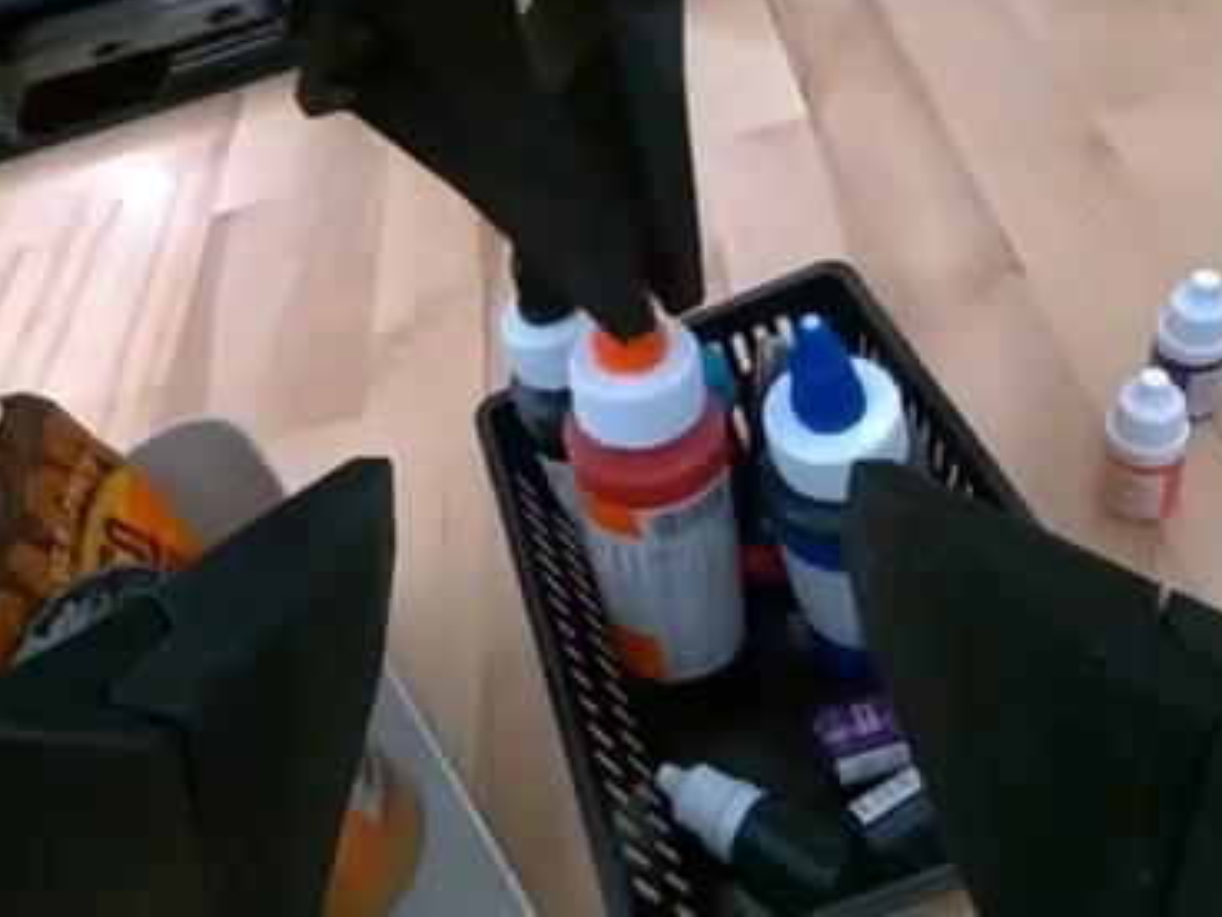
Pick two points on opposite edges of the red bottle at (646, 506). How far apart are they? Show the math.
Real size ≈ 3.0 cm
Edges: (588, 518), (728, 490)
Size in pixels = sqrt((728 - 588)^2 + (518 - 490)^2) = 143 px
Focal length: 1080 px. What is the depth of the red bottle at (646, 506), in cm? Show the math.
Distance from the camera = focal length * real size / size in pixels = 1080 * 3.0 / 143 = 22.7 cm
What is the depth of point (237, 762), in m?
0.065
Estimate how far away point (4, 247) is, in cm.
56.3
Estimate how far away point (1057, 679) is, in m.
0.072
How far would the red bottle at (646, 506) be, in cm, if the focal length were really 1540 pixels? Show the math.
Distance from the camera = focal length * real size / size in pixels = 1540 * 3.0 / 143 = 32.3 cm
